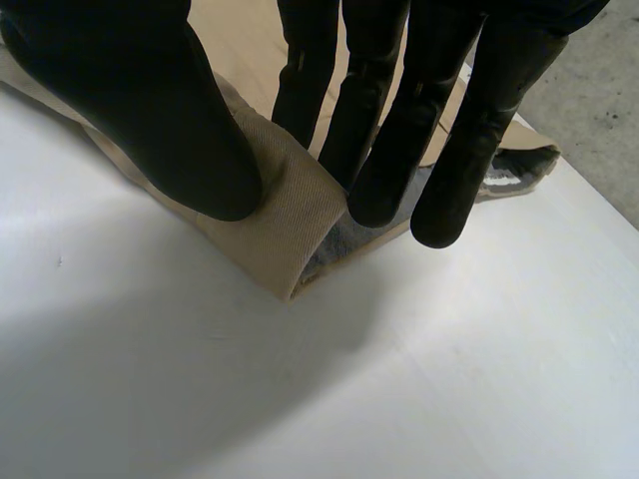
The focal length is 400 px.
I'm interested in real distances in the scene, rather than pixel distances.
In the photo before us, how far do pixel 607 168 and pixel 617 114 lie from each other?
0.234 feet

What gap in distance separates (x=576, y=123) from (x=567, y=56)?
9.5cm

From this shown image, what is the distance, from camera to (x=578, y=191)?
50.2 cm

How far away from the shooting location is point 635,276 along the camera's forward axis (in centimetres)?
41.0

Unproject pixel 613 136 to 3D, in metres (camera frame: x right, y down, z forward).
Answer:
(0.404, -0.136, 0.529)

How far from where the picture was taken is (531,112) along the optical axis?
594mm

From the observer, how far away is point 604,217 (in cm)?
48.7

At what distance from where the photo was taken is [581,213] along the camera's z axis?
46.0 centimetres

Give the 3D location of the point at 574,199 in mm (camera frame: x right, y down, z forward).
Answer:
(317, -46, 478)

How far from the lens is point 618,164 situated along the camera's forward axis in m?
0.530

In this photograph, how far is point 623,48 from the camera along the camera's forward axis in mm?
508

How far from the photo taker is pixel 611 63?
20.41 inches

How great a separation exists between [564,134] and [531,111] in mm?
59

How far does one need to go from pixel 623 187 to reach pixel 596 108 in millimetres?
114

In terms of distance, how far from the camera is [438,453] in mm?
202

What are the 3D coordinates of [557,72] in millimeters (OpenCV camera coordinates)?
(349, -237, 562)
